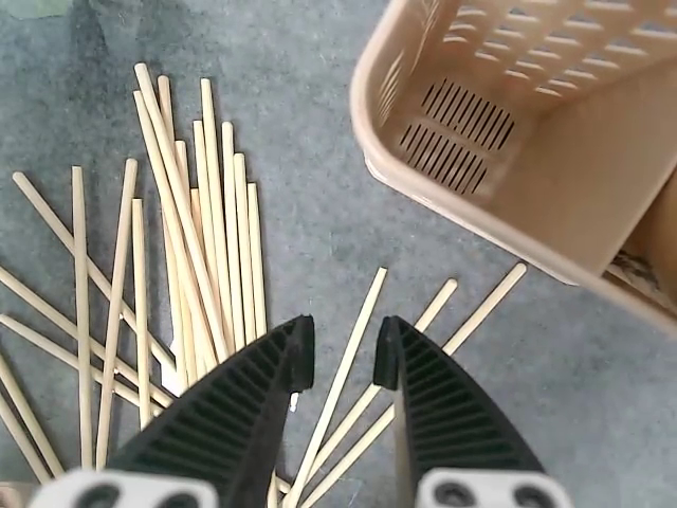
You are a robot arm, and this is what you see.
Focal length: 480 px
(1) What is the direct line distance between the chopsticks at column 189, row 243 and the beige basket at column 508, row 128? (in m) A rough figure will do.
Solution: About 0.17 metres
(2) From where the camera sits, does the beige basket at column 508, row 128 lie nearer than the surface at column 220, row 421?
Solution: No
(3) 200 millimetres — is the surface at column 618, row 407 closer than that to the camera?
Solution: No
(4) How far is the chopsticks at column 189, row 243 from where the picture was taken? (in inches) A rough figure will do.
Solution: About 10 inches
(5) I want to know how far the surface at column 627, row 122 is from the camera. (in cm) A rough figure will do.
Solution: About 15 centimetres
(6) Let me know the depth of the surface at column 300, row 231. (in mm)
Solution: About 260 millimetres
